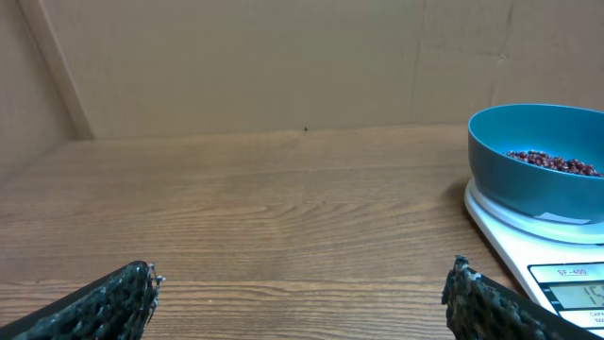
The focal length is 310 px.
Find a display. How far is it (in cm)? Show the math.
Pixel: (581, 296)
Edges: (576, 284), (577, 307)
Size in pixels = sqrt((577 - 576)^2 + (307 - 284)^2) = 23 px
Real size: about 1.9 cm
Depth = focal length * real size / size in pixels = 310 * 1.9 / 23 = 25.6 cm
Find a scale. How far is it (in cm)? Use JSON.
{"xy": [550, 251], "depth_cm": 27.7}
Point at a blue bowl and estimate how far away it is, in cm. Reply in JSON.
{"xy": [552, 195], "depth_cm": 26.0}
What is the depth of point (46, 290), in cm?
30.6
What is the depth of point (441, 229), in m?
0.342
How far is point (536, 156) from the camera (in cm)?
36.0
